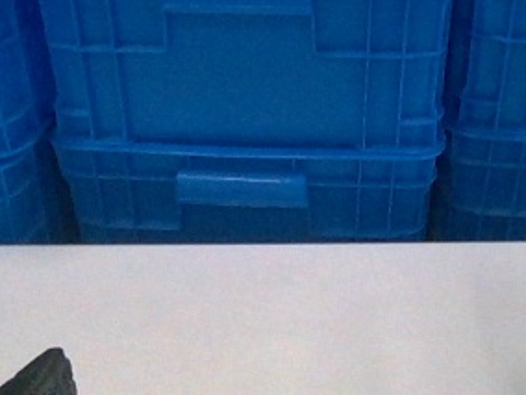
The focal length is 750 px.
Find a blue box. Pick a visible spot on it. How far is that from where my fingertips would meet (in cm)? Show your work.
Where the fingertips would meet: pixel (385, 359), depth: about 10.0 cm
Blue box: pixel (300, 41), depth: about 54.5 cm
Forward = object depth - fingertip depth = 54.5 - 10.0 = 44.5 cm
Right of the fingertips: about -2.3 cm
Down from the fingertips: about -13.0 cm
Total distance = sqrt(forward^2 + right^2 + down^2) = sqrt(44.5^2 + (-2.3)^2 + (-13.0)^2) = 46.4 cm
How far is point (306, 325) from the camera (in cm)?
49.3
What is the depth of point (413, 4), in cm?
53.1
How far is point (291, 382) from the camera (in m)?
0.449
